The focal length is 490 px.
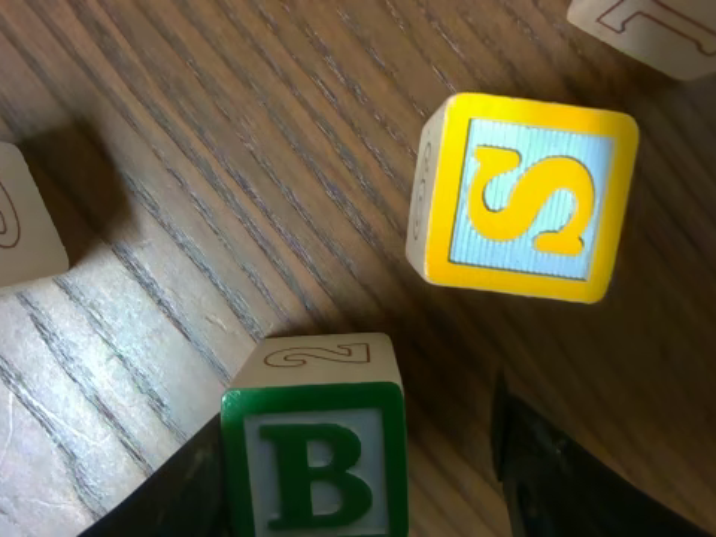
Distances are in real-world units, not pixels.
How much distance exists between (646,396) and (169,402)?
0.109 m

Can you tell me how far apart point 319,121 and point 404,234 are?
30mm

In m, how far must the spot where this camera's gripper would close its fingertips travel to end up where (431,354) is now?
0.027

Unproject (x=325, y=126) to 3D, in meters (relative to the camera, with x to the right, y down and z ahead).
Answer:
(-0.007, -0.030, 0.102)

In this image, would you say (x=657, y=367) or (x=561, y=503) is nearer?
(x=561, y=503)

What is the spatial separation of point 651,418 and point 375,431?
0.238 ft

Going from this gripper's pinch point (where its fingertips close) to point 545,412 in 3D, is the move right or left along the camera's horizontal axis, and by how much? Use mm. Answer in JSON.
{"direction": "right", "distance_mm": 43}

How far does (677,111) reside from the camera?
10.1 cm

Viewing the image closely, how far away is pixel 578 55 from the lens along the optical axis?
100 mm

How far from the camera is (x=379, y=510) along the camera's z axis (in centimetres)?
7.8

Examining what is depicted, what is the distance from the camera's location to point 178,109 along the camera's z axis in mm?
102

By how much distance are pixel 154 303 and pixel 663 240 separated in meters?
0.113

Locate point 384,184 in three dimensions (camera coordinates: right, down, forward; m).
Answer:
(0.006, -0.018, 0.104)

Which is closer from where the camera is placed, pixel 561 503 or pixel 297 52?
pixel 561 503

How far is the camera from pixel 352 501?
0.255 feet

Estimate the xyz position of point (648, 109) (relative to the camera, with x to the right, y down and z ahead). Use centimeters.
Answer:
(6.1, -3.3, 10.1)

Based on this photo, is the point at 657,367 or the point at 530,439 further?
the point at 657,367

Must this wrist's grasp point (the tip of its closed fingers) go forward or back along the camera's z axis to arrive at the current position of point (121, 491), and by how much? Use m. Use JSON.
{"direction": "forward", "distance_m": 0.019}

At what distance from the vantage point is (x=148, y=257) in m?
0.106

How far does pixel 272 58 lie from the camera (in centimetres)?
10.0

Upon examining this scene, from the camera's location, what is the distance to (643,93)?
0.100 metres

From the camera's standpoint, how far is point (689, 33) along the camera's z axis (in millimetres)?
84

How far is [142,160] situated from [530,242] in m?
0.081

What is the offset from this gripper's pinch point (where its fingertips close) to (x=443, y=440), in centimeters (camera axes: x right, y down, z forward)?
(2.0, 0.5, 1.6)

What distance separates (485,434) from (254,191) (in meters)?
0.075
